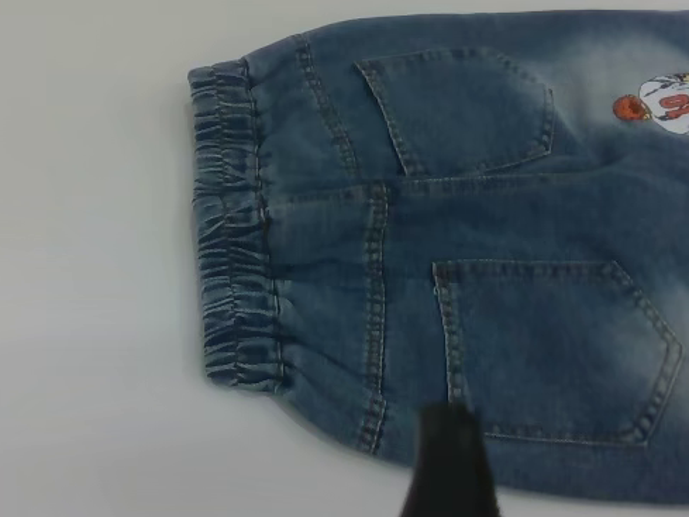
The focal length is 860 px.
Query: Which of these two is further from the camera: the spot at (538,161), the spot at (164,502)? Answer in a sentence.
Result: My answer is the spot at (538,161).
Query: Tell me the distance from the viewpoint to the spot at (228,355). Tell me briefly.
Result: About 18.8 in from the camera.
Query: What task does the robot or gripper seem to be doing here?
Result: It seems to be handling or folding a garment laid out flat on a pale surface.
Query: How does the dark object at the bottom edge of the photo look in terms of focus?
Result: Blurry and out of focus
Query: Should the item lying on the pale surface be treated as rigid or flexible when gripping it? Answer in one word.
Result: Flexible
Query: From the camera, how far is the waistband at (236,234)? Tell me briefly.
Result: About 20.5 in.
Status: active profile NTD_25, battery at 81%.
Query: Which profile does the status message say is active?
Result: The active profile is NTD_25.
